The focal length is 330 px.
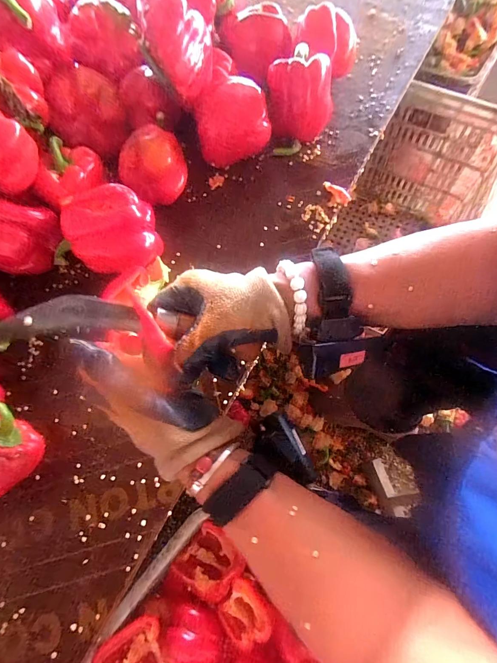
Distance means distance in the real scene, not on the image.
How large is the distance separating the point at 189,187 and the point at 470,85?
0.646 meters

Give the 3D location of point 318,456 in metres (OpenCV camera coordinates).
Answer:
(0.153, 0.275, 0.673)

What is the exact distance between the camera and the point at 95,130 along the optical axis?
0.504 m

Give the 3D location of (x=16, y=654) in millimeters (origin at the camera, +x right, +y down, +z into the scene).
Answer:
(-223, 313, 290)

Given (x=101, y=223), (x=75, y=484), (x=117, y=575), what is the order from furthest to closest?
(x=101, y=223)
(x=75, y=484)
(x=117, y=575)

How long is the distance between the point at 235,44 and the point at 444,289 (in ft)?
1.602

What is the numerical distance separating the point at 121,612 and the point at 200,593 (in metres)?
0.096

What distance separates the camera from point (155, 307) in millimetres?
285

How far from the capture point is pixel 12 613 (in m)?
0.304

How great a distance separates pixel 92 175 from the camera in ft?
1.477

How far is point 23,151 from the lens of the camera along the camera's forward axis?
1.329ft

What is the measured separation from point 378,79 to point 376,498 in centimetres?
73.9

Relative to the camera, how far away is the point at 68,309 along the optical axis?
0.258m

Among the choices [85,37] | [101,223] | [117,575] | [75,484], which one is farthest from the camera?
[85,37]

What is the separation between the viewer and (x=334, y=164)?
1.661ft

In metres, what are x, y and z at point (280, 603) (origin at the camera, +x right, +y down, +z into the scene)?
(0.023, 0.195, 0.211)

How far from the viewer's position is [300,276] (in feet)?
0.895

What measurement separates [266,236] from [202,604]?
49.5 centimetres

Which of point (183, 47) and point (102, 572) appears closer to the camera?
point (102, 572)

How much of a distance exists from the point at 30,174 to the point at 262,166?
0.295 m

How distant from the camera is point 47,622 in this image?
0.299 m

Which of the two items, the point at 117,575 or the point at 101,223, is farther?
the point at 101,223
